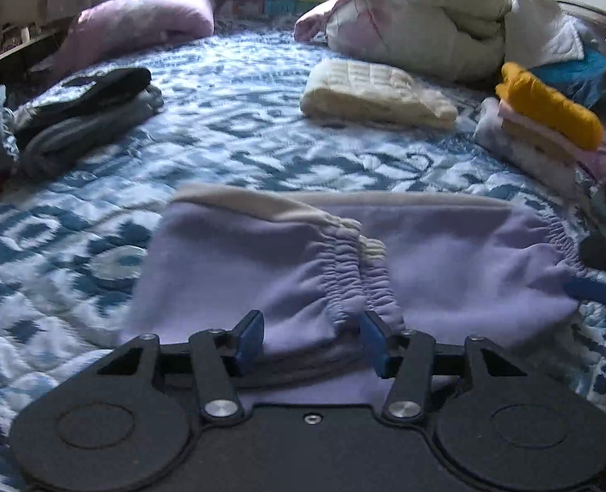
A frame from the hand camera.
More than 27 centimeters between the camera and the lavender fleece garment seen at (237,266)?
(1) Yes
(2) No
2
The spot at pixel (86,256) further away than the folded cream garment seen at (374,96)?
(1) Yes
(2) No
2
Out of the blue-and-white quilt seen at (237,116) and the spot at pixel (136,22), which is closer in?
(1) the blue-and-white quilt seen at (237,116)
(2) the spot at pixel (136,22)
1
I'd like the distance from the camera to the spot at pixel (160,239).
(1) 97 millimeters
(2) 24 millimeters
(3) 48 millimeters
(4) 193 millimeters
4
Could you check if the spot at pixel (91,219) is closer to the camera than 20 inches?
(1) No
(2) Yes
2
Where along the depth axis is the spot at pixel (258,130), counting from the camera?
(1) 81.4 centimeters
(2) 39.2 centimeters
2
